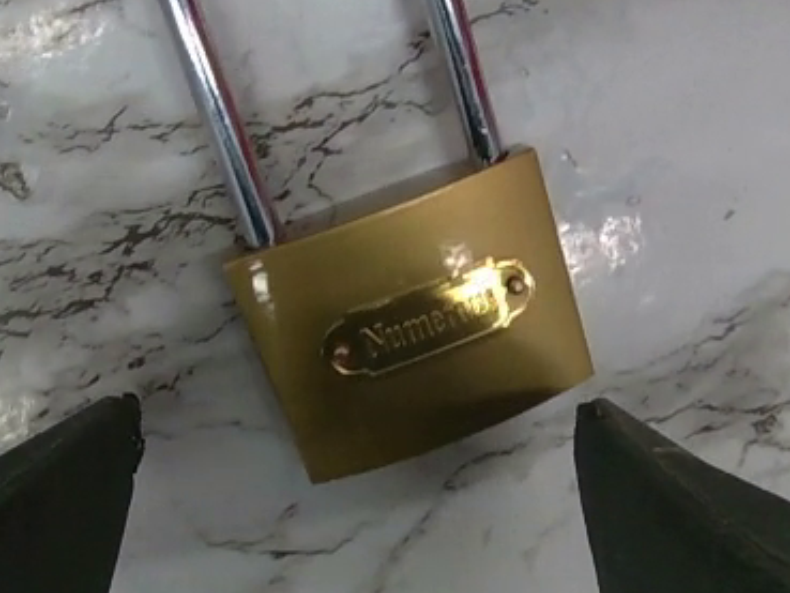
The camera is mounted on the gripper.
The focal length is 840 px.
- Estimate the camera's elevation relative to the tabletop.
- 0.150 m
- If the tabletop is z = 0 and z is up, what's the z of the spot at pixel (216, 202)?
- 0.000 m
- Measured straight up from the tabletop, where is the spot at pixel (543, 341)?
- 0.015 m
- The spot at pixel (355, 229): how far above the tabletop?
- 0.015 m
